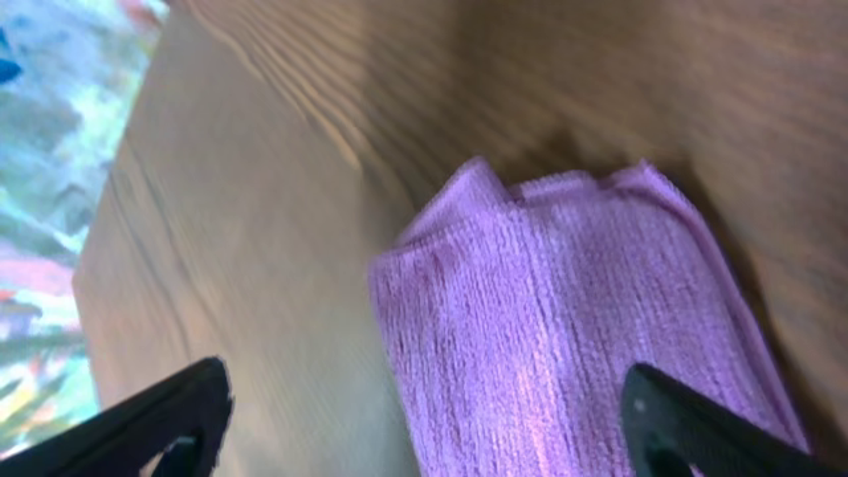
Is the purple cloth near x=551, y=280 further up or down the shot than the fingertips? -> The purple cloth near x=551, y=280 is further up in the shot.
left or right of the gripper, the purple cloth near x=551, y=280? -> To bring the tool in line with the purple cloth, nudge it right.
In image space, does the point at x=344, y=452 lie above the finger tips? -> No.
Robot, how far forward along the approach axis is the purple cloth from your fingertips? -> In the pointing direction, the distance still to close between the jaws and the purple cloth is 5.4 cm.
